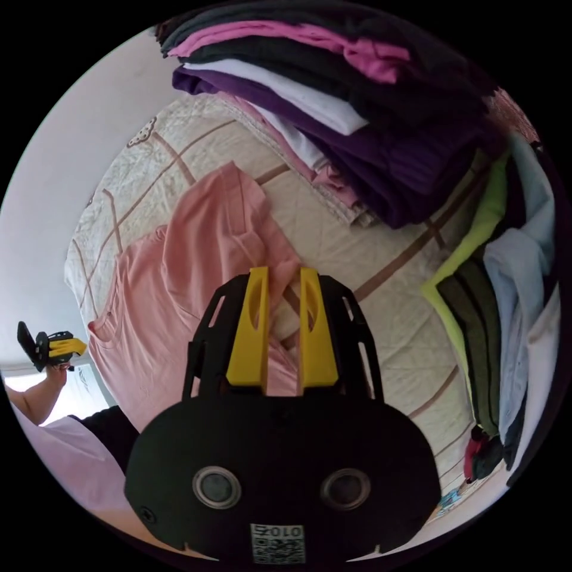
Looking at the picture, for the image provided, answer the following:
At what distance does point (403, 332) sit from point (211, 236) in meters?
0.237

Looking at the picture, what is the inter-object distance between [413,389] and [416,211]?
0.635 feet

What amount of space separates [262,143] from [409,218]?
0.706ft

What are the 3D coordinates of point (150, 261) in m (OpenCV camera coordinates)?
(-0.193, -0.044, 0.187)

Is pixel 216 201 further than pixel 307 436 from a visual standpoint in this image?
Yes

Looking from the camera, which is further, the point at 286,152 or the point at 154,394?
the point at 154,394

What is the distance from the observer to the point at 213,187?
0.166m

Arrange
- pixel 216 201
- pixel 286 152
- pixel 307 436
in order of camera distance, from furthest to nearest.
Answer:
1. pixel 216 201
2. pixel 286 152
3. pixel 307 436

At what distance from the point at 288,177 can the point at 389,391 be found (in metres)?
0.279

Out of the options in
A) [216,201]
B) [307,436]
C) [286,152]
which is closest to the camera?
[307,436]

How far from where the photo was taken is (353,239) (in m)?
0.164

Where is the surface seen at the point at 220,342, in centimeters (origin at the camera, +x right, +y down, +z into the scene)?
(-3.0, 2.3, 7.1)

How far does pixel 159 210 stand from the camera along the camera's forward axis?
0.202 metres

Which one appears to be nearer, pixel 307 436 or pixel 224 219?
pixel 307 436

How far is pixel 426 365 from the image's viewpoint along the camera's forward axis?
0.145 m

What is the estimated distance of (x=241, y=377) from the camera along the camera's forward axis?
6.0 cm

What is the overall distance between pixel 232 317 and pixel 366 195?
0.469ft

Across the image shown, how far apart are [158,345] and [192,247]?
14.6 centimetres

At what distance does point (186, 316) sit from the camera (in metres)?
0.172

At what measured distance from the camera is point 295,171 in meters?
0.165

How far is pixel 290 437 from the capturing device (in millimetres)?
39

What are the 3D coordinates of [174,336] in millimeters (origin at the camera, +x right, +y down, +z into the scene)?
(-143, 56, 180)

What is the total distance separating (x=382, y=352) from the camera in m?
0.155
